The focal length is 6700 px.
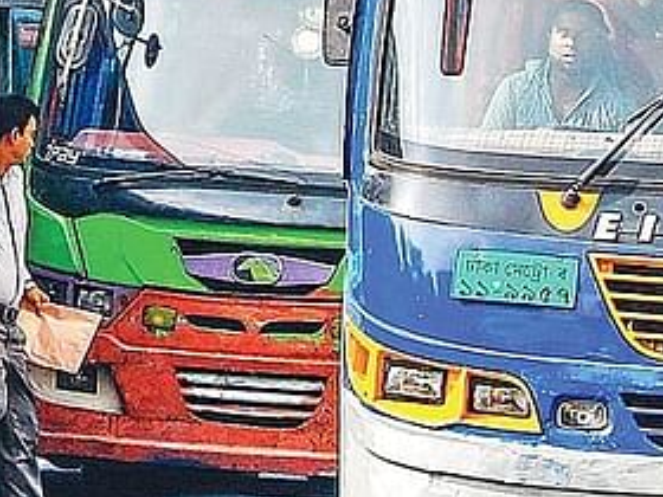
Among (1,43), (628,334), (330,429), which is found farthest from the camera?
(1,43)

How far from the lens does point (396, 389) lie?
54.5 feet

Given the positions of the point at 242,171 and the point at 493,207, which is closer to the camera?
the point at 493,207

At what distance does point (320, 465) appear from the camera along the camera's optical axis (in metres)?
24.5

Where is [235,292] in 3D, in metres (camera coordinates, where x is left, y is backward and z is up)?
(0.35, -24.55, -0.16)

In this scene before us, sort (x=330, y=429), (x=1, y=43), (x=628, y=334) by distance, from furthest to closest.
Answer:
1. (x=1, y=43)
2. (x=330, y=429)
3. (x=628, y=334)

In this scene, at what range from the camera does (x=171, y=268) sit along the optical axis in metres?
24.7

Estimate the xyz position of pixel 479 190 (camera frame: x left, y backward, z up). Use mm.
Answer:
(-363, -16436, 142)

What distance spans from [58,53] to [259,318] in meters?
2.17

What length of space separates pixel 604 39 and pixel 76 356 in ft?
23.9

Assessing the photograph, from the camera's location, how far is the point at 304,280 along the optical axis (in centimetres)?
2444

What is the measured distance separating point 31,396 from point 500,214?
21.6 feet

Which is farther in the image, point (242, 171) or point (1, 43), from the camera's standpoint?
point (1, 43)

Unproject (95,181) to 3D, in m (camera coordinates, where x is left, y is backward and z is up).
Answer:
(0.89, -25.17, 0.25)

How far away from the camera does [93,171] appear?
2528 centimetres

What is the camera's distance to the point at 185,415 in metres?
24.7

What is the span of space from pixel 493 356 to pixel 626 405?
368 millimetres

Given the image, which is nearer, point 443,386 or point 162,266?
point 443,386

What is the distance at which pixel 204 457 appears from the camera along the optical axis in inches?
969

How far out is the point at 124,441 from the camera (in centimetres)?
2482

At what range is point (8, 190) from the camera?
2229cm

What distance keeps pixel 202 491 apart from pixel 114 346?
11.1 ft

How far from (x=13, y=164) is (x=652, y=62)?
18.5ft
